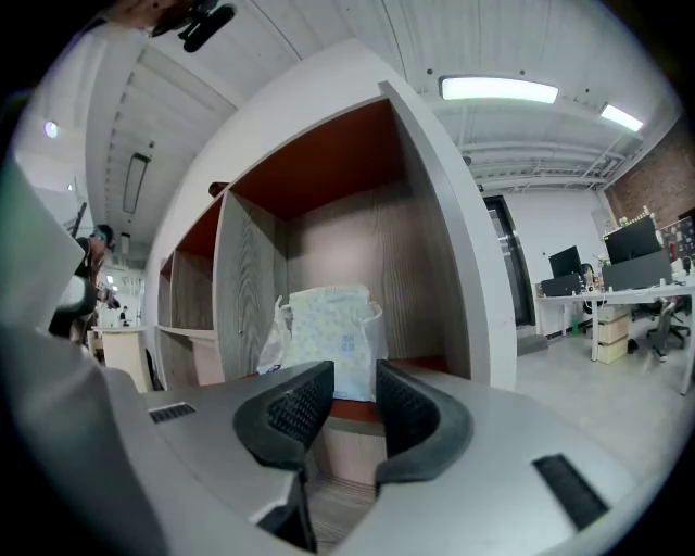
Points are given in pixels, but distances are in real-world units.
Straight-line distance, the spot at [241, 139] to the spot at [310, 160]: 87.9cm.
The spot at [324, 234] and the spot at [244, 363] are 23.2cm apart.
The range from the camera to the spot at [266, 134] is 49.4cm.
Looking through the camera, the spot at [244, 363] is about 18.3cm away.
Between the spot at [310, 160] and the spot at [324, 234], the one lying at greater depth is the spot at [324, 234].
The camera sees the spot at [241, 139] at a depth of 61.2cm.
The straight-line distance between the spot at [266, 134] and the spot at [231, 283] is 68.6cm.
